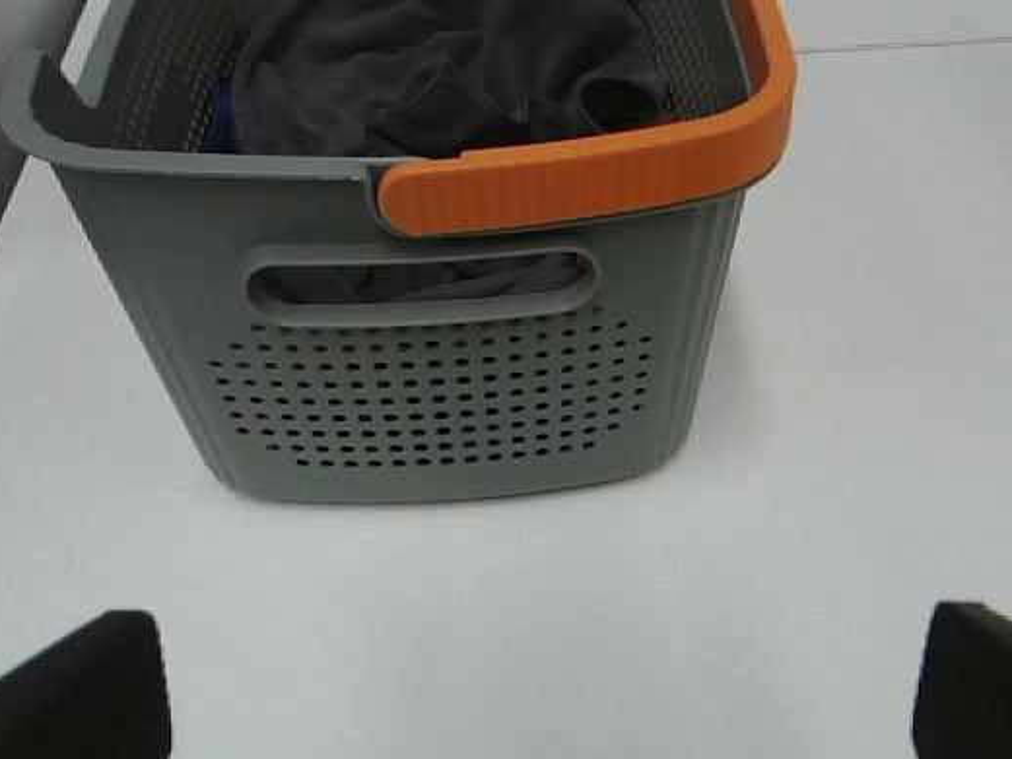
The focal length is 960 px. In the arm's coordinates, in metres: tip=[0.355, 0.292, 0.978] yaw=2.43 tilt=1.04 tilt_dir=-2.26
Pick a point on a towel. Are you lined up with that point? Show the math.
Towel: pixel (449, 78)
Where the gripper would land if lowered straight down: below the picture
Error right in the picture ≈ -0.046 m
Error up in the picture ≈ 0.378 m
Picture right, in the arm's axes = (cos(yaw), sin(yaw)) = (cos(2.43), sin(2.43)) = (-0.757, 0.653)
Picture up, in the arm's axes = (-sin(yaw), cos(yaw)) = (-0.653, -0.757)
Move = error right × picture right + error up × picture up = -0.046 × (-0.757, 0.653) + 0.378 × (-0.653, -0.757) = (-0.212, -0.316) m
New position = tip + move = (0.355, 0.292) + (-0.212, -0.316) = (0.143, -0.024) m
Length of the move = √((-0.212)² + (-0.316)²) = 0.381 m
Lined up (within 0.02 m)? 0.381 ≥ 0.02, so no
